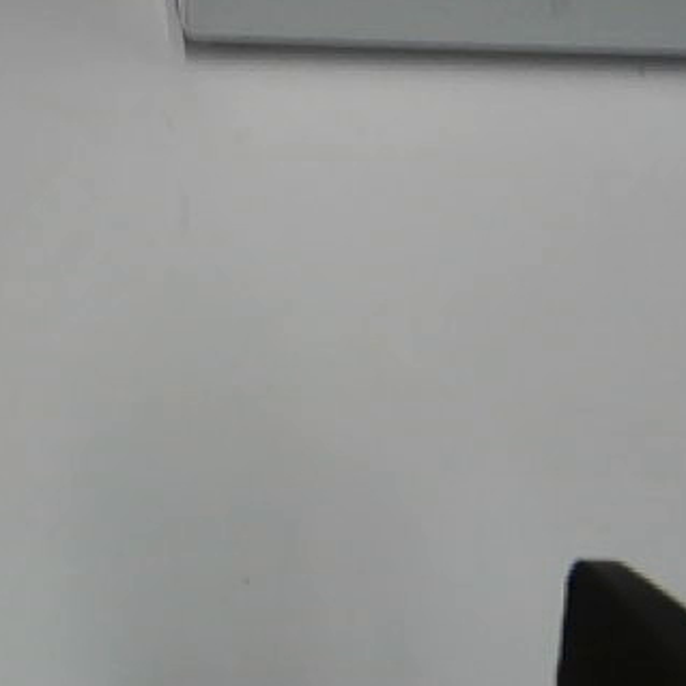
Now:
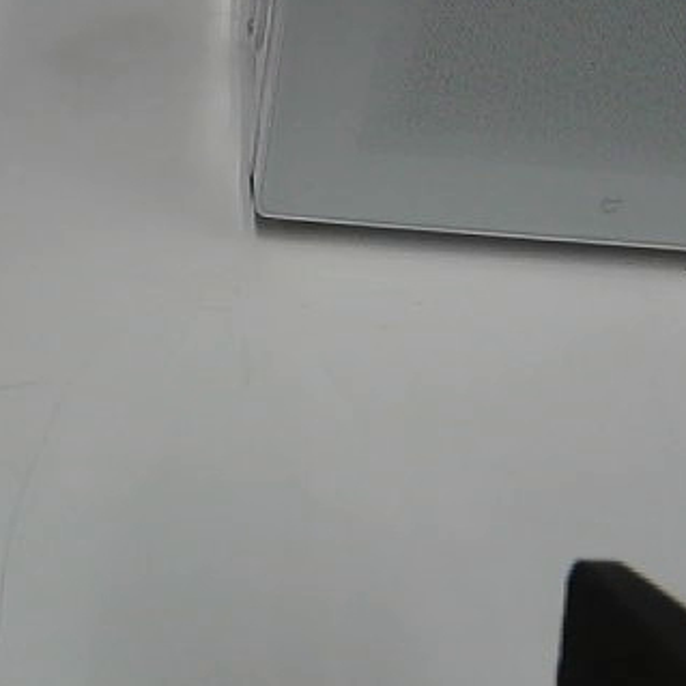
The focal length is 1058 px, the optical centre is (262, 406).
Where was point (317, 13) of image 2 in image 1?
out of view
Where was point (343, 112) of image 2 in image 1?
out of view
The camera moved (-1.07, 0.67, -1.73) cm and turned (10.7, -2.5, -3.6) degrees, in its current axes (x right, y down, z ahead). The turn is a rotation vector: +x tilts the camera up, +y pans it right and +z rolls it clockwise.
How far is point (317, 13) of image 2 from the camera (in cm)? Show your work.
In image 1: out of view, so can't triangulate
Depth by eye ≈ 36.6 cm
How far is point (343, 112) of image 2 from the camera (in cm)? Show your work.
In image 1: out of view, so can't triangulate
Depth by eye ≈ 39.8 cm
